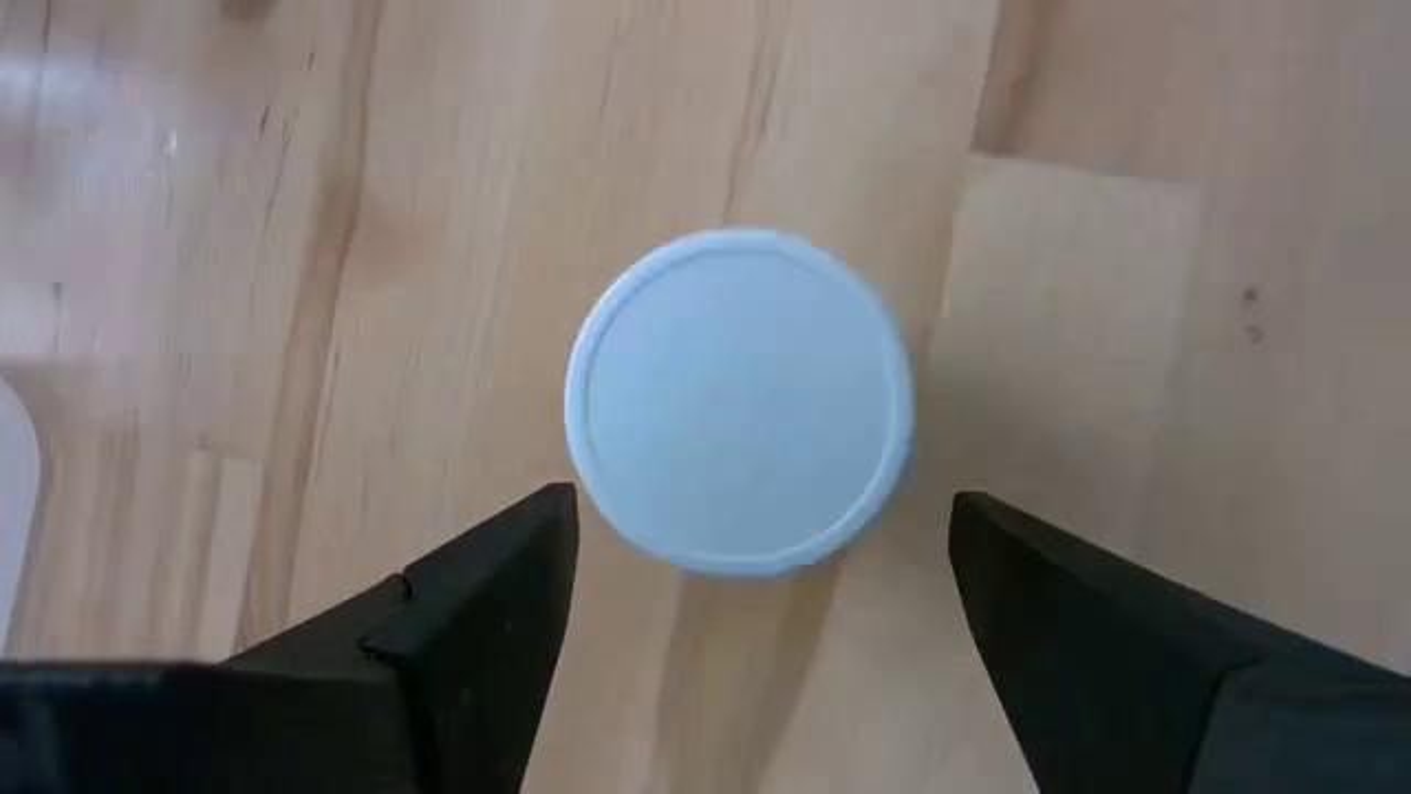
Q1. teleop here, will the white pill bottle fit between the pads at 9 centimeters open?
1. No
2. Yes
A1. 2

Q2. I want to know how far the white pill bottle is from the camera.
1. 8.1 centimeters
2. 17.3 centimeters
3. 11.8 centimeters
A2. 1

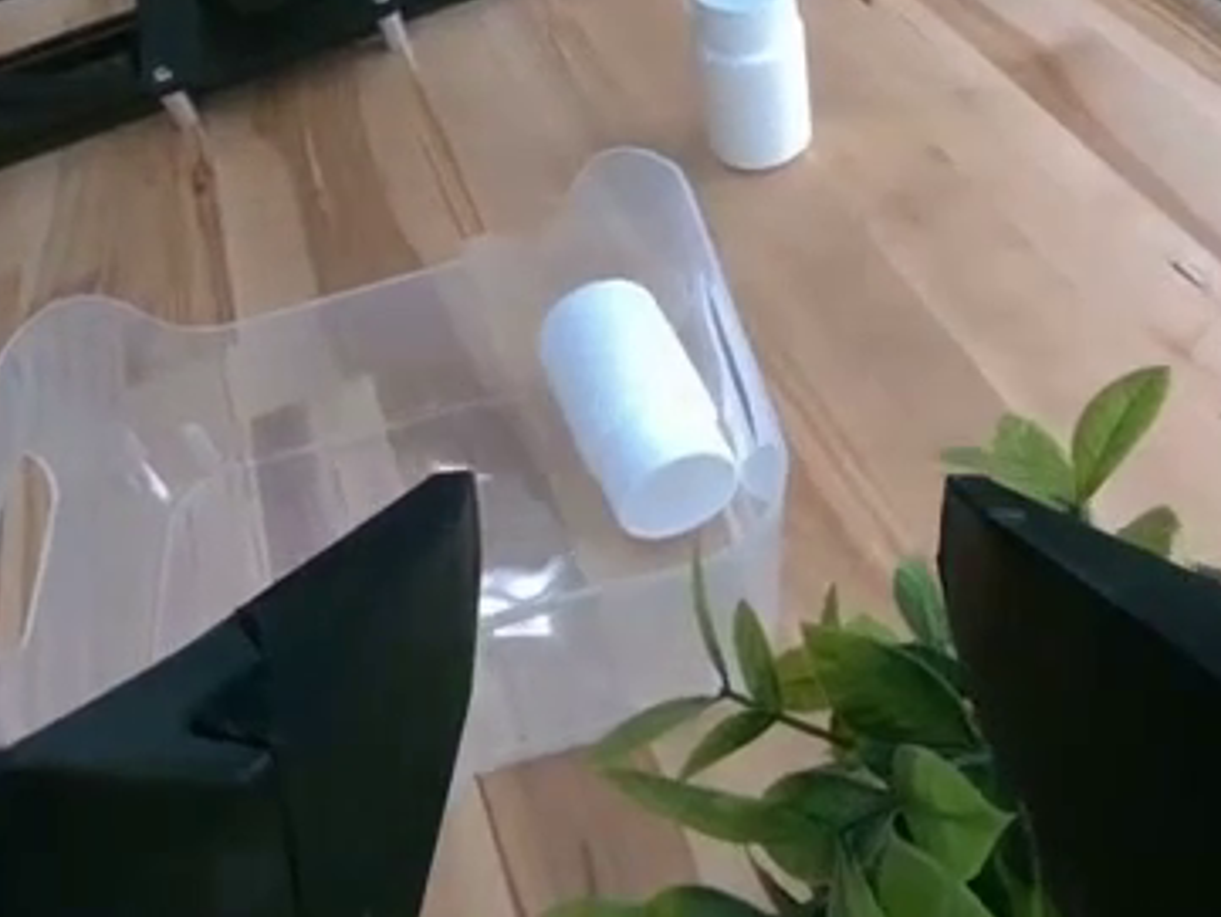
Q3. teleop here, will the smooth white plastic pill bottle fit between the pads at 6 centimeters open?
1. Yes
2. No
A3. 1

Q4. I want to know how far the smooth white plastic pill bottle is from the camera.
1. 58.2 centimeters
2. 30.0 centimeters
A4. 2

